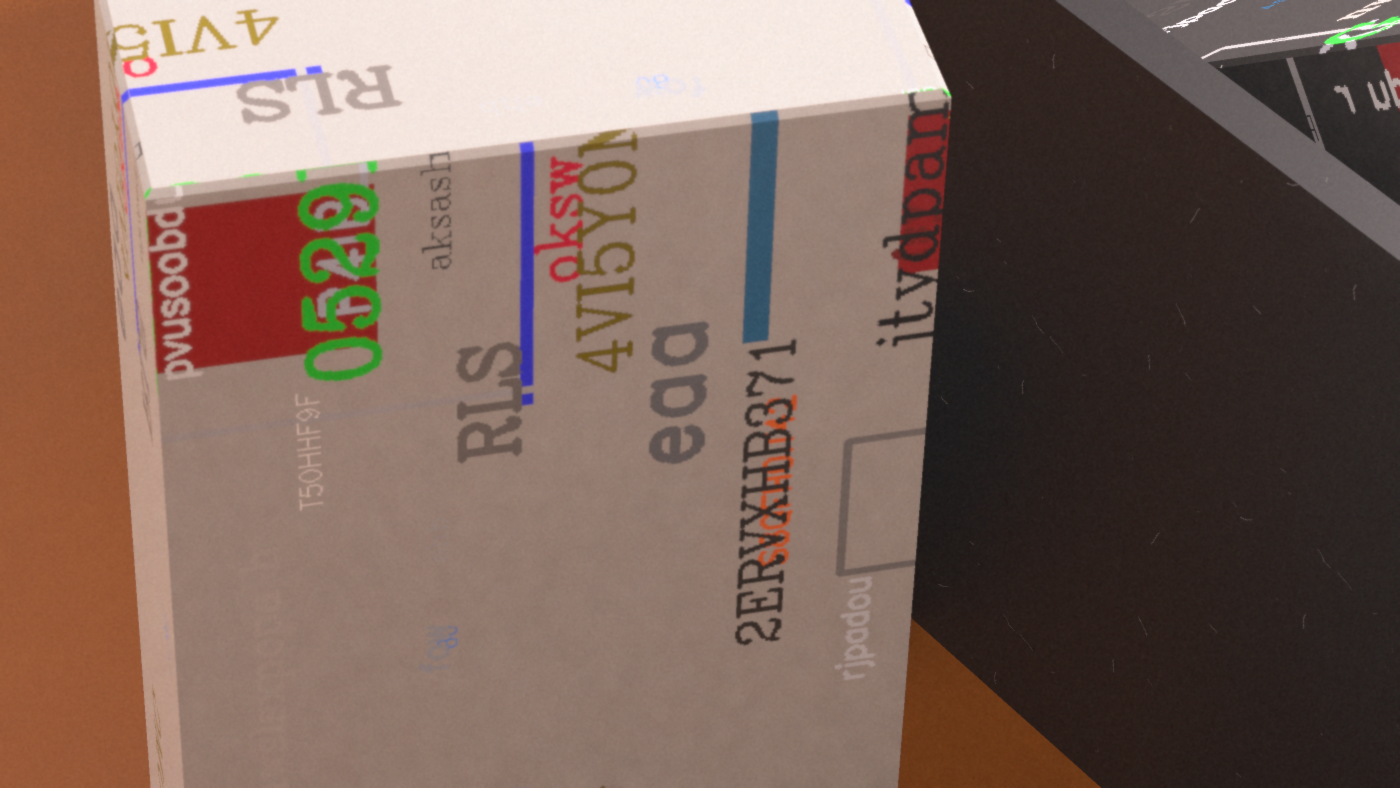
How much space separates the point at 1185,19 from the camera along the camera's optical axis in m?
0.673

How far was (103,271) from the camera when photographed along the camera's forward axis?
0.733 metres

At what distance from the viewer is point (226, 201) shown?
492 mm

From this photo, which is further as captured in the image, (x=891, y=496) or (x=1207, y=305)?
(x=1207, y=305)

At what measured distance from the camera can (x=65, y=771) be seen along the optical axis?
2.149ft

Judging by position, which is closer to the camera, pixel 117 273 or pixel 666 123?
pixel 666 123

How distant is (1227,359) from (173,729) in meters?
0.138

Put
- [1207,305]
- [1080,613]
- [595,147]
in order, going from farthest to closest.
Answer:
[1080,613] → [1207,305] → [595,147]

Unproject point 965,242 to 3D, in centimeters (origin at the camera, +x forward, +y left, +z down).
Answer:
(63.0, -3.5, -2.0)

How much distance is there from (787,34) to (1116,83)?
87 millimetres

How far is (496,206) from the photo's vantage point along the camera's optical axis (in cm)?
50.1

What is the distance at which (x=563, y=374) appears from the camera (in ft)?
1.702

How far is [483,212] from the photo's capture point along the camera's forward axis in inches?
19.73

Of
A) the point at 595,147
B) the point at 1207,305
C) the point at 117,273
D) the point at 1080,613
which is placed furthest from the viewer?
the point at 1080,613

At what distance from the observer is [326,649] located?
1.765 ft

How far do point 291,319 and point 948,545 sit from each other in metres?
0.180

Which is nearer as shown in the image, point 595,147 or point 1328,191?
point 595,147

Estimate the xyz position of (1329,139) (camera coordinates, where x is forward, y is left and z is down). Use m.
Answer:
(0.613, -0.080, -0.032)

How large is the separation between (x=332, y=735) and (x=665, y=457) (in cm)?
5.2

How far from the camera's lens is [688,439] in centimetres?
53.0

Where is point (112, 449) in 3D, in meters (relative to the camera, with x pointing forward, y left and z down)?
(0.703, 0.086, 0.008)

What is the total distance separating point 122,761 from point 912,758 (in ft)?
0.354

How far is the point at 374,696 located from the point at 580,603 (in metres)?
0.026
